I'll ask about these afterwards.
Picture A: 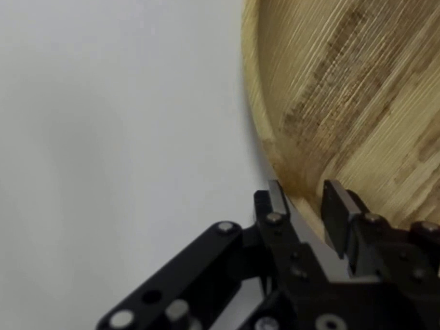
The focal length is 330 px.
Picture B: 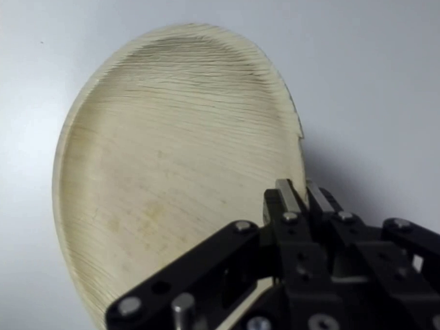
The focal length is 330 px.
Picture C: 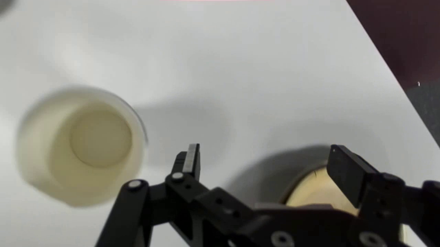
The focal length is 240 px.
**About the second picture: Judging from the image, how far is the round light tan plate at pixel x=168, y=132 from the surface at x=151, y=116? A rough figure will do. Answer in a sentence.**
The 3D distance between the round light tan plate at pixel x=168, y=132 and the surface at x=151, y=116 comes to 17 mm.

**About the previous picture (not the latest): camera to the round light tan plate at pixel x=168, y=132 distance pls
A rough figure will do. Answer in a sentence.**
The estimated depth of the round light tan plate at pixel x=168, y=132 from the camera is 220 mm.

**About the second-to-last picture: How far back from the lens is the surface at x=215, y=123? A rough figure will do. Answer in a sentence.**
The distance from the camera to the surface at x=215, y=123 is 203 mm.

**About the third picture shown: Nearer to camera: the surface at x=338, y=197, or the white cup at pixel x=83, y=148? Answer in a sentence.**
Looking at the surface at x=338, y=197 and the white cup at pixel x=83, y=148, the camera sits closer to the white cup at pixel x=83, y=148.

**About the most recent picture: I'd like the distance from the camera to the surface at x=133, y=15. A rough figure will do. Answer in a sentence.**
Looking through the camera, the surface at x=133, y=15 is about 260 mm away.

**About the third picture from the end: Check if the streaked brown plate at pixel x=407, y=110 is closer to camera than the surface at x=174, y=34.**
nope

